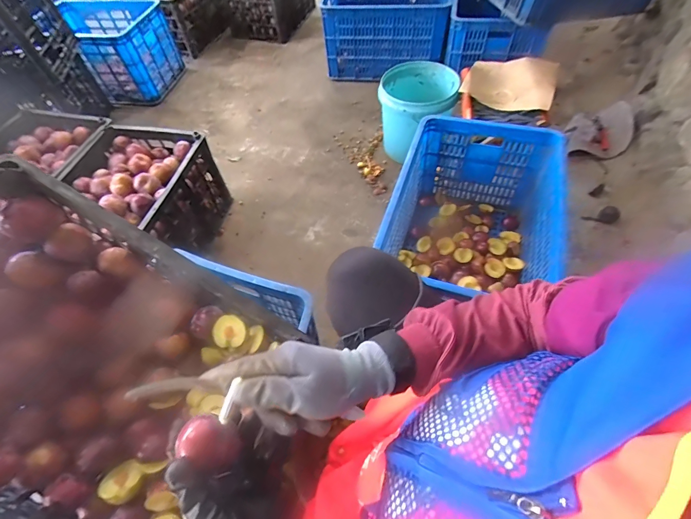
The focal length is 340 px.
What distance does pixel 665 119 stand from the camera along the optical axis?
109.4 cm

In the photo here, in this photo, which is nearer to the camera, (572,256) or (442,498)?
(442,498)

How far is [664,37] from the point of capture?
1146mm

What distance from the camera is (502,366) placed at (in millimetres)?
311

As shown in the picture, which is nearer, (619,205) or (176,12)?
(619,205)

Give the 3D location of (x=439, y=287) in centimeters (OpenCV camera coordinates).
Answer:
(18.1, 5.3, 66.4)

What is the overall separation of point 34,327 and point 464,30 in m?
1.481

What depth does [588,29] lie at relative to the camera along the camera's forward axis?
1.245 meters

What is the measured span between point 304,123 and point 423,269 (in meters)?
0.907

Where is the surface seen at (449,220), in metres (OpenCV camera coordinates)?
(0.320, -0.121, 1.056)

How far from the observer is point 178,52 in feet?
5.734

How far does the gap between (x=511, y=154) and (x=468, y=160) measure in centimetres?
11.9

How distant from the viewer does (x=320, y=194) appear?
1.263m

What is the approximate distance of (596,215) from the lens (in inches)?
43.22

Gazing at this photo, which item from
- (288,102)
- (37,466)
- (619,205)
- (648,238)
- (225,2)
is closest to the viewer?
(37,466)

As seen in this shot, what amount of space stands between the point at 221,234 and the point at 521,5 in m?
1.199

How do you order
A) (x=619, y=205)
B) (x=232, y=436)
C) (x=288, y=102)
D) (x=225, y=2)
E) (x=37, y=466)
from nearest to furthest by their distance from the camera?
(x=232, y=436) < (x=37, y=466) < (x=619, y=205) < (x=288, y=102) < (x=225, y=2)

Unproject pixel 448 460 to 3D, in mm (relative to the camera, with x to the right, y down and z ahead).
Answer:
(76, 147, 252)

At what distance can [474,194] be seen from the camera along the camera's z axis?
3.691ft

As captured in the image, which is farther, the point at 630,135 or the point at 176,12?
the point at 176,12

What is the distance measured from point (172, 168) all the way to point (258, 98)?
0.819 meters

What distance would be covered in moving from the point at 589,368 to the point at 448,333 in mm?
128

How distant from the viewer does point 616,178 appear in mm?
1124
